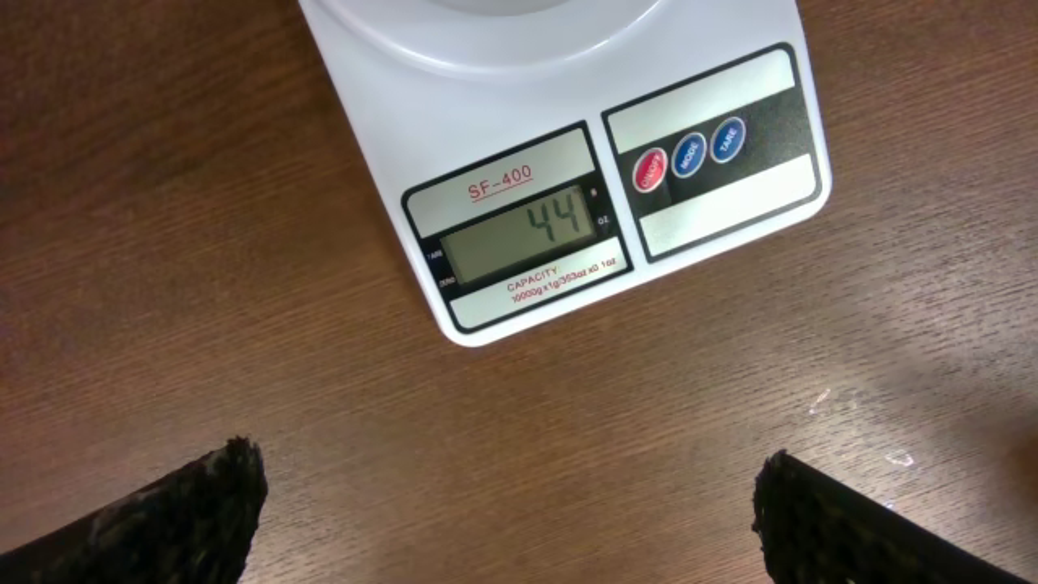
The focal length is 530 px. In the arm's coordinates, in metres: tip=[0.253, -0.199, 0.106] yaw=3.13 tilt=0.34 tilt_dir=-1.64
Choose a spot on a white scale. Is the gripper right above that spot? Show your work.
White scale: pixel (536, 244)
Spot straight below the gripper: (511, 344)
Gap right in the picture ~ 0.008 m
Gap up in the picture ~ 0.040 m
Picture right, in the arm's axes = (cos(yaw), sin(yaw)) = (cos(3.13), sin(3.13)) = (-1.000, 0.012)
Picture up, in the arm's axes = (-sin(yaw), cos(yaw)) = (-0.012, -1.000)
Move = gap right * picture right + gap up * picture up = 0.008 * (-1.000, 0.012) + 0.040 * (-0.012, -1.000) = (-0.008, -0.040) m
New position = tip + move = (0.253, -0.199) + (-0.008, -0.040) = (0.245, -0.239) m
Distance to move = sqrt((-0.008)**2 + (-0.040)**2) = 0.041 m
Lined up (within 0.02 m)? 0.041 >= 0.02, so no
